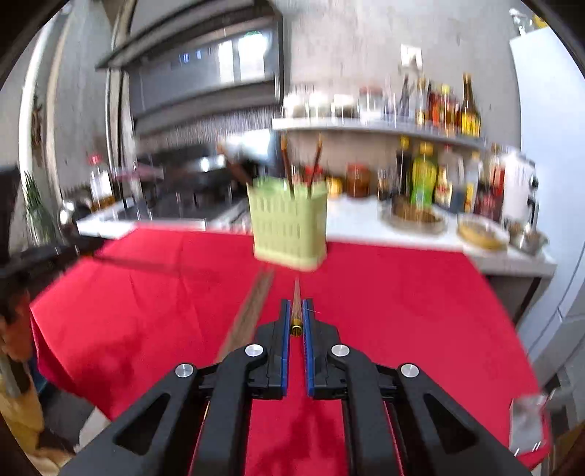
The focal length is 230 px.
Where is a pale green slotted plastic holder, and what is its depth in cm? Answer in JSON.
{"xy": [287, 228], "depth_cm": 39.7}
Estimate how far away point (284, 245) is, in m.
0.42
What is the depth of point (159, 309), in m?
0.31
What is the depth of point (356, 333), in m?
0.27
